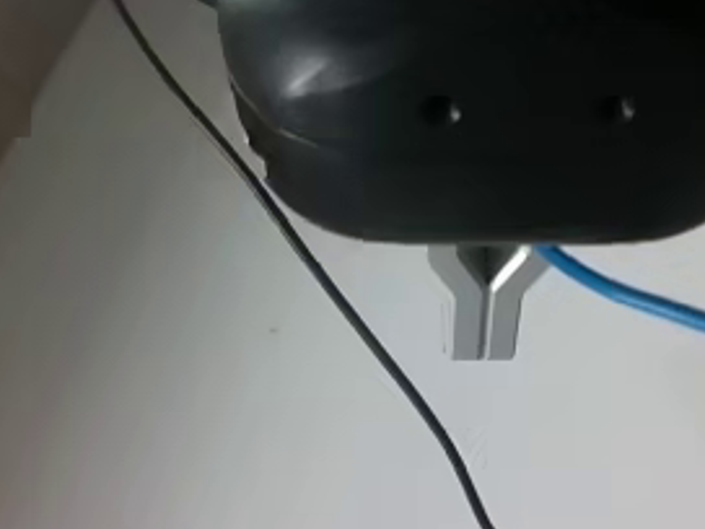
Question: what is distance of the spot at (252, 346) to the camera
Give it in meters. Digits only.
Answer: 1.4

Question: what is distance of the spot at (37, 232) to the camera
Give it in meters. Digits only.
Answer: 2.0

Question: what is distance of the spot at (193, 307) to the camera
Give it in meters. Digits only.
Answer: 1.6

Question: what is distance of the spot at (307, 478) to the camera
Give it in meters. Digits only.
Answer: 1.2

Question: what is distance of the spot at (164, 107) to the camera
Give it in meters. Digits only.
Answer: 2.0

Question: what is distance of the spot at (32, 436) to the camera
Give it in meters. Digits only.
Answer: 1.6

